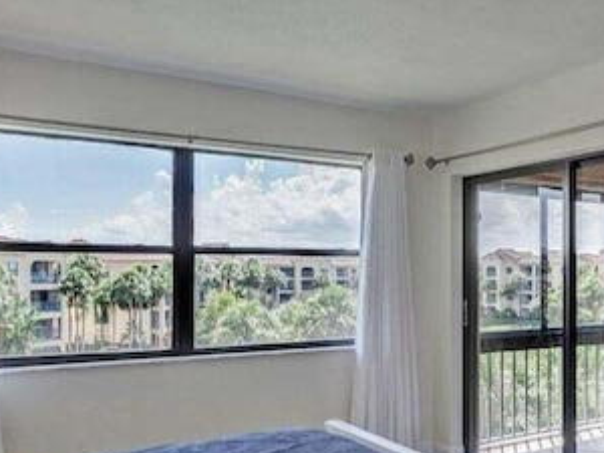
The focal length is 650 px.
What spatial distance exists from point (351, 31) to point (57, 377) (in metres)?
2.24

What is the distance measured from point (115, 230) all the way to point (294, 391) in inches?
55.6

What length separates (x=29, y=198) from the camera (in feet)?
11.3

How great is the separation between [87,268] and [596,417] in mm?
2860

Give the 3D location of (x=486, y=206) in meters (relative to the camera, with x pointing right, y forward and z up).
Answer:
(1.22, 4.22, 0.13)

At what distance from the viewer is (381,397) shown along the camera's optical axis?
4.09m

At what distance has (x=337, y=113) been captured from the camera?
13.8 ft

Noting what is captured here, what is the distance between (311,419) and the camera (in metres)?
4.00

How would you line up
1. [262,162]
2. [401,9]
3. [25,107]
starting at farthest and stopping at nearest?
[262,162], [25,107], [401,9]

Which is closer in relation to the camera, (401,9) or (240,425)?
(401,9)

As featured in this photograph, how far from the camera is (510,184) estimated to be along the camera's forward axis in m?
4.04

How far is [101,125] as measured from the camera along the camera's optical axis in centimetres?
352

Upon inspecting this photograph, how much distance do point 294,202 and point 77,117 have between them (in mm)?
1331

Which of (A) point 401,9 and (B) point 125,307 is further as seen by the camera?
(B) point 125,307

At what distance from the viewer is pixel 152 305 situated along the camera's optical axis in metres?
3.68

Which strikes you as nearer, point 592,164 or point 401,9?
point 401,9

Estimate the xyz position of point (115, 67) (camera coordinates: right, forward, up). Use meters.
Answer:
(-0.97, 3.60, 0.83)

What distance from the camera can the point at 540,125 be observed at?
364cm

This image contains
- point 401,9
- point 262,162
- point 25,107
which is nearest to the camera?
point 401,9

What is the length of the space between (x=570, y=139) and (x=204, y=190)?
81.2 inches

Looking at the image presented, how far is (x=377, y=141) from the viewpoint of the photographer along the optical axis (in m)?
4.32

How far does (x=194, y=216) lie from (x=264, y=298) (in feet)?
2.15

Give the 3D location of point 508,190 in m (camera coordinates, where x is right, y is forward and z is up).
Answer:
(1.31, 4.05, 0.23)
